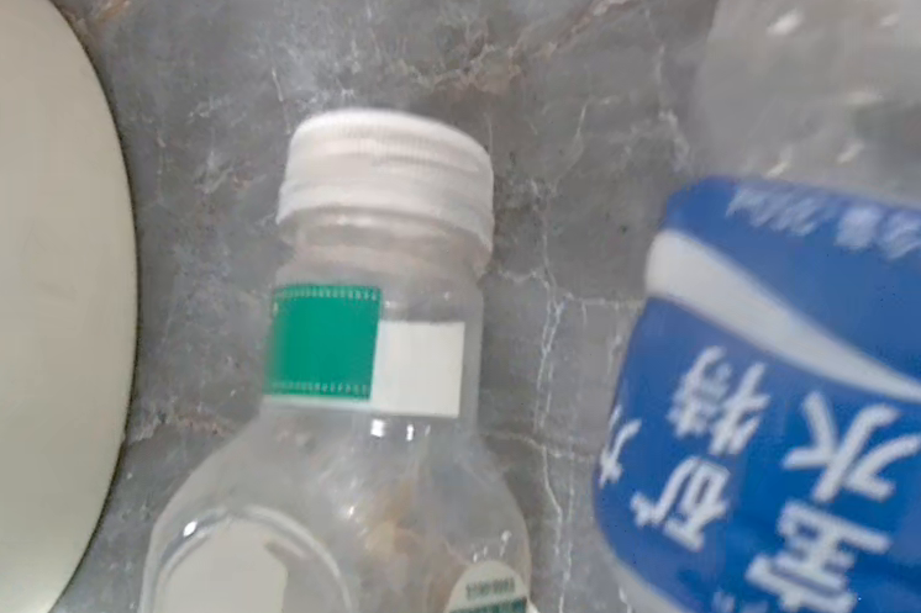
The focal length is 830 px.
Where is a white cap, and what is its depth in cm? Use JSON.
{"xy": [368, 157], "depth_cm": 14.7}
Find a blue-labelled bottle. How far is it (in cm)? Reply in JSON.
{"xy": [845, 342], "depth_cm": 9.3}
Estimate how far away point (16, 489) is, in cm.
20.5
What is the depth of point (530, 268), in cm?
17.3
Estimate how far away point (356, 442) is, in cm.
13.7
